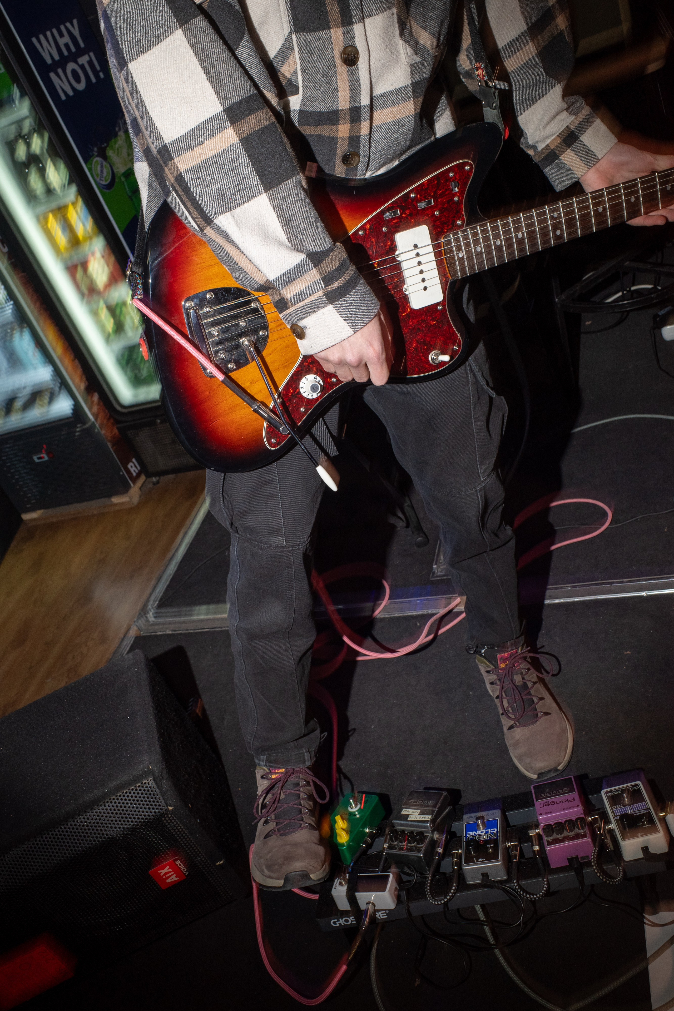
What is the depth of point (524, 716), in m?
1.399
